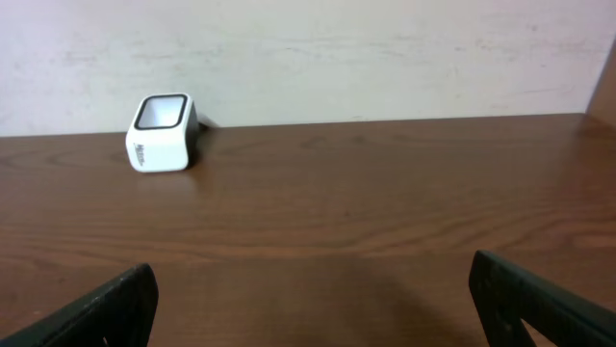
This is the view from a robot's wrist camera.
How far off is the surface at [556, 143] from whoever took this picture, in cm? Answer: The surface at [556, 143] sits about 51.0 centimeters away.
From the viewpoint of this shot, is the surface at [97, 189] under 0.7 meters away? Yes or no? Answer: yes
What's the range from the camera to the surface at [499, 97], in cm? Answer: 58.9 centimeters, roughly.
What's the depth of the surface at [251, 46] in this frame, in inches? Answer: About 21.4 inches.
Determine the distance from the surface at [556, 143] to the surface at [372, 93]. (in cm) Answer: It's about 31.4 centimeters.
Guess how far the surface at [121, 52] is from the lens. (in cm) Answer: Maybe 54.7 centimeters.
